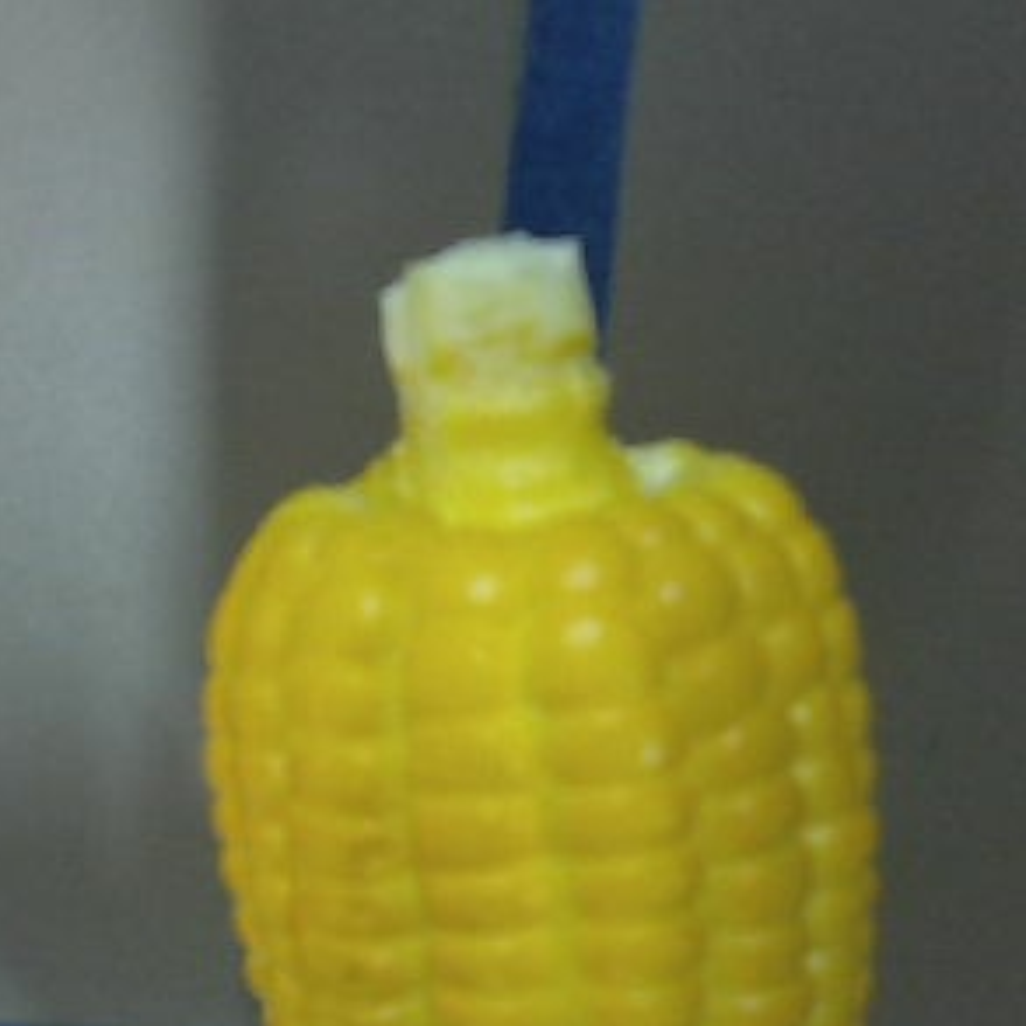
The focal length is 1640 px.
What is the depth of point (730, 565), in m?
0.115
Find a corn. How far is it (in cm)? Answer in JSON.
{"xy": [541, 712], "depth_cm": 11.0}
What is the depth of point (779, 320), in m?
0.160
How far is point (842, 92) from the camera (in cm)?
15.5
